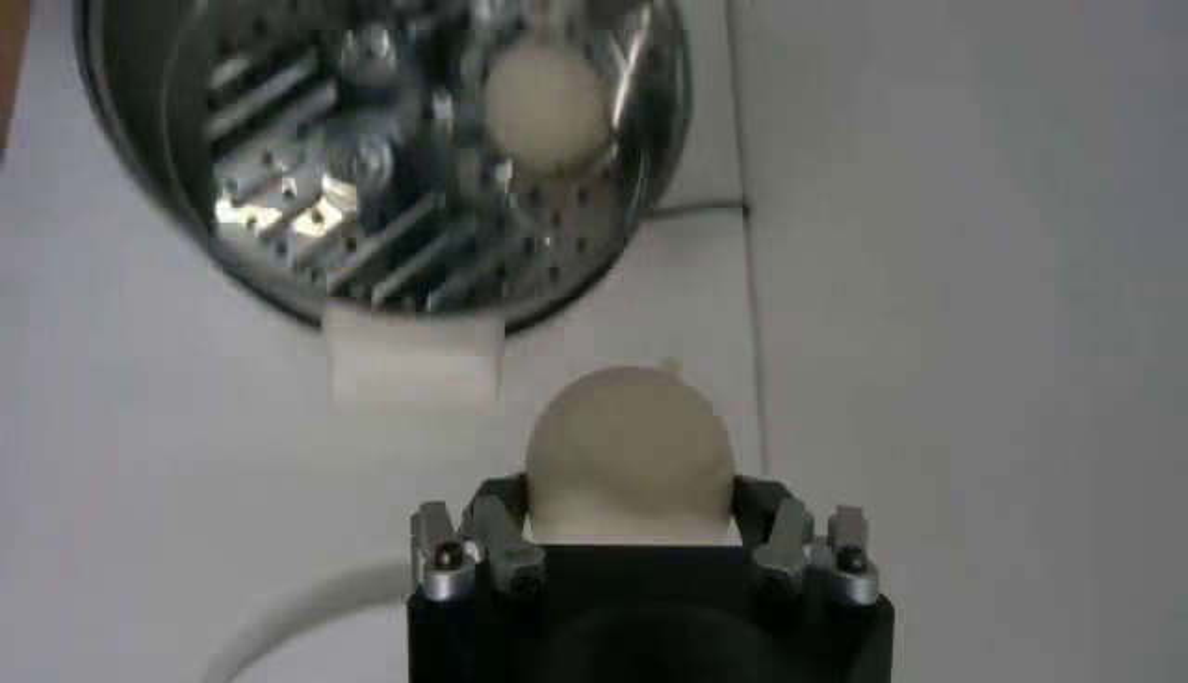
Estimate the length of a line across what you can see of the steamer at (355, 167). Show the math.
True span ≈ 25.6 cm
Edge pixels: (129, 167), (676, 167)
Span in the image = 676 - 129 = 547 px
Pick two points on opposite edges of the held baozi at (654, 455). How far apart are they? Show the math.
True span ≈ 7.7 cm
Edge pixels: (528, 452), (734, 457)
Span in the image = √((734 - 528)² + (457 - 452)²) = 206 px
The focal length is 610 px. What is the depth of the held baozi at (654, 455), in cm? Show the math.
Distance from the camera = focal length · true span / span in the image = 610 · 7.7 / 206 = 22.8 cm
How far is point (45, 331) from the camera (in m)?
0.43
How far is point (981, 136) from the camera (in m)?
0.68
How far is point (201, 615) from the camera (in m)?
0.42
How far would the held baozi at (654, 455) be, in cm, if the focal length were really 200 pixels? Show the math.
Distance from the camera = focal length · true span / span in the image = 200 · 7.7 / 206 = 7.5 cm
